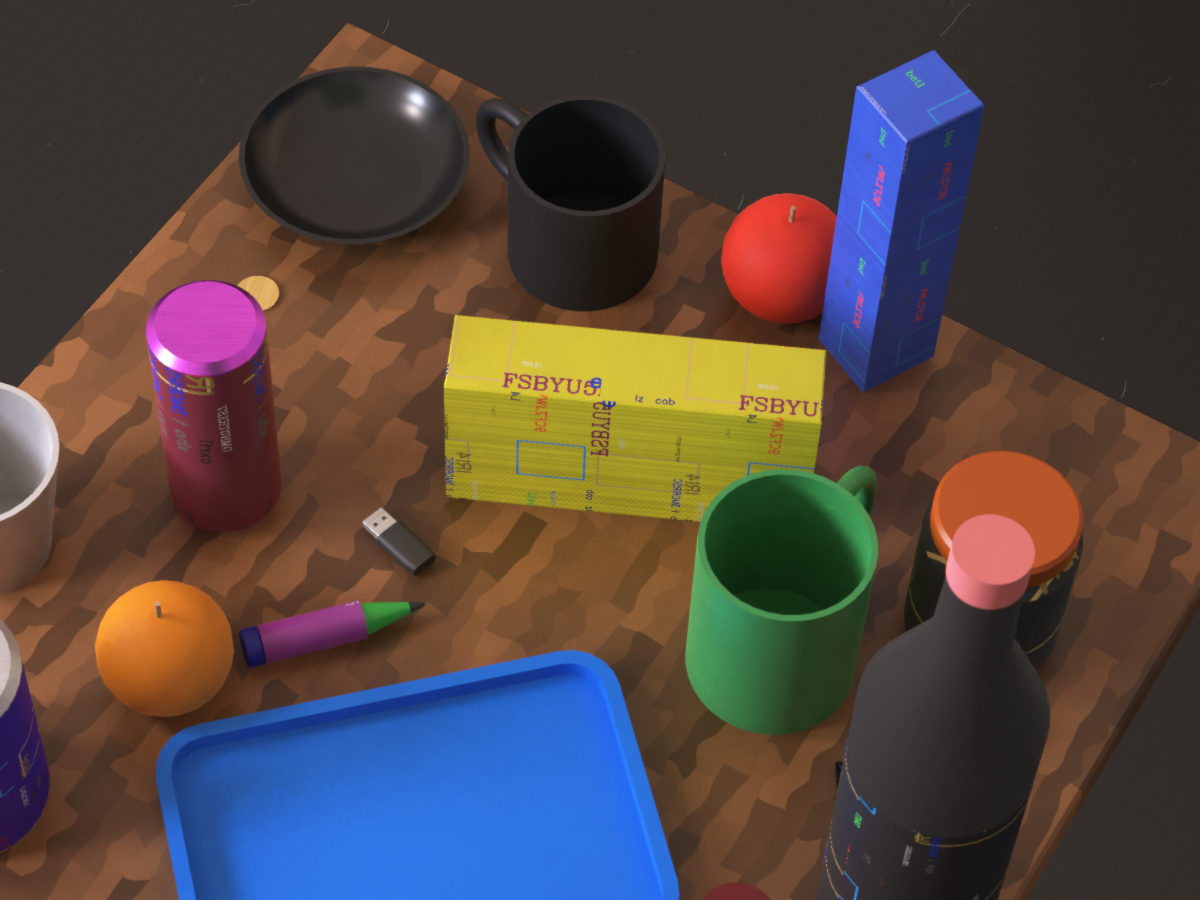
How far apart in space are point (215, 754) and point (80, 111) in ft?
3.856

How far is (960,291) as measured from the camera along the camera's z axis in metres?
2.389

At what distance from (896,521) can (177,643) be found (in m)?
0.351

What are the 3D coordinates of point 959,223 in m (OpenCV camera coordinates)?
(0.168, -0.106, 1.443)

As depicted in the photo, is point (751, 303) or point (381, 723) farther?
point (751, 303)

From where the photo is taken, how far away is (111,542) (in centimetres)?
145.5

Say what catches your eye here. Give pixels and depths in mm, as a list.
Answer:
- mug (783, 570): 1433 mm

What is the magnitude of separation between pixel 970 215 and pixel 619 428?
107.2 centimetres

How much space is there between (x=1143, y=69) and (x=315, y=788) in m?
1.361

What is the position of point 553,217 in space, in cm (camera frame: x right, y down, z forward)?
(-2.2, -11.2, 148.5)

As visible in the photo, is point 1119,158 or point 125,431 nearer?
point 125,431

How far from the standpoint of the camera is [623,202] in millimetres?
1576

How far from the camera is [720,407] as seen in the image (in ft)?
4.586

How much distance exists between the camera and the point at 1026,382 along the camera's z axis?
60.02 inches

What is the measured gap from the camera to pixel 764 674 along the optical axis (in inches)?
53.71

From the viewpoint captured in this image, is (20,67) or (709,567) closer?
(709,567)

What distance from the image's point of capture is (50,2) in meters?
2.530

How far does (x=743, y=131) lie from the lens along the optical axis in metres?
2.474
